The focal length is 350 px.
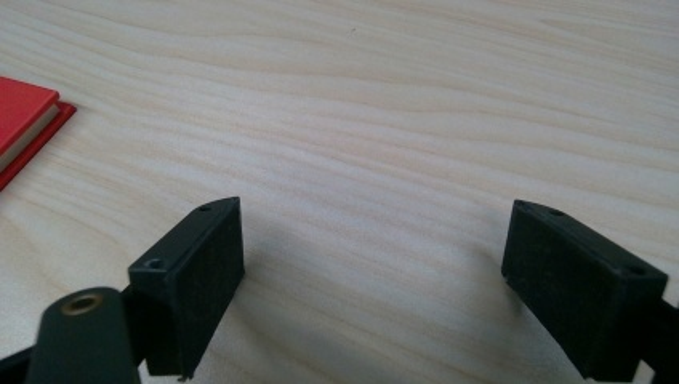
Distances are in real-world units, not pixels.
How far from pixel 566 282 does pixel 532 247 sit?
0.035 feet

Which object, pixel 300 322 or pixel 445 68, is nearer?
pixel 300 322

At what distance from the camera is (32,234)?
108mm

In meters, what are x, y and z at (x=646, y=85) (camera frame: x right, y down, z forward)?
(0.125, -0.043, 0.140)

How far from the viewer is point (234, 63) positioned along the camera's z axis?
5.78 inches

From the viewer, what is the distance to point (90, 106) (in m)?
0.134

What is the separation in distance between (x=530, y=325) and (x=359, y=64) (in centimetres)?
11.3

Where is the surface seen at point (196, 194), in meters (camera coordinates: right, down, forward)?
(-0.047, 0.001, 0.115)

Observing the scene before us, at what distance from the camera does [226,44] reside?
0.153 m

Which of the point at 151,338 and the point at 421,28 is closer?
the point at 151,338

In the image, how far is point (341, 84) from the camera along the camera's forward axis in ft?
0.461

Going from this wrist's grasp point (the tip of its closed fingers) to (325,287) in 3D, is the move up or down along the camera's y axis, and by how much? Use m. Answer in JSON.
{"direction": "down", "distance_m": 0.021}

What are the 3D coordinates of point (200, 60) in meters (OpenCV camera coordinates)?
(-0.059, -0.056, 0.148)

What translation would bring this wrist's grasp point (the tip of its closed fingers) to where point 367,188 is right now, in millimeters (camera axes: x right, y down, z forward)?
(1, -8, 4)

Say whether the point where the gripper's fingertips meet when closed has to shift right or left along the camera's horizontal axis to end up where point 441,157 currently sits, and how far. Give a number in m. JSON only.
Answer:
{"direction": "right", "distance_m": 0.027}

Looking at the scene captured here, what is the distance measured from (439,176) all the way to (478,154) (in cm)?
1.8

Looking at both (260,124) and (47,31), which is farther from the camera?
(47,31)

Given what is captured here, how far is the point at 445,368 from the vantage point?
90mm

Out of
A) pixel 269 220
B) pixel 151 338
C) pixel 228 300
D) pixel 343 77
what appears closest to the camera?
pixel 151 338

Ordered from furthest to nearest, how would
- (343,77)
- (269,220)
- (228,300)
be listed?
(343,77) → (269,220) → (228,300)

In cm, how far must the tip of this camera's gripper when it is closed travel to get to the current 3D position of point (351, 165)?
1.8

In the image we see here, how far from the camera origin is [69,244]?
0.348 ft

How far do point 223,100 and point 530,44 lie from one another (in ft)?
0.442

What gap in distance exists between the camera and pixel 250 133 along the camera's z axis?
0.419 feet

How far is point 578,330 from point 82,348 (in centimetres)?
8.3

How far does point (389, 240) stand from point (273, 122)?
0.062m

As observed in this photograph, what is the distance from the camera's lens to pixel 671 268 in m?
0.103
